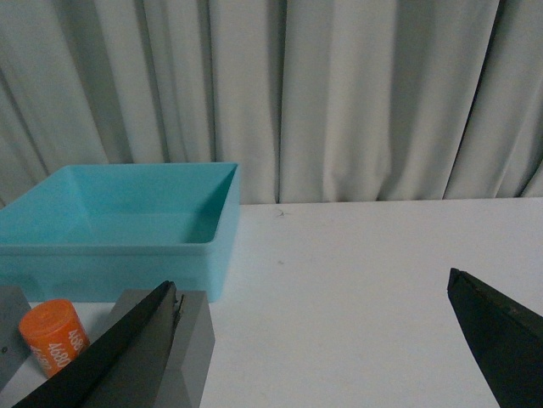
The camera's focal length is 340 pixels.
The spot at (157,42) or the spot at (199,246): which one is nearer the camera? the spot at (199,246)
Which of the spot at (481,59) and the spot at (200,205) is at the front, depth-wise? the spot at (481,59)
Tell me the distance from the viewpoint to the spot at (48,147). 23.4 inches
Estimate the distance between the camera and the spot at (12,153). 23.8 inches
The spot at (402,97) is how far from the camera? 22.3 inches
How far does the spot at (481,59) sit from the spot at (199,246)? 19.5 inches
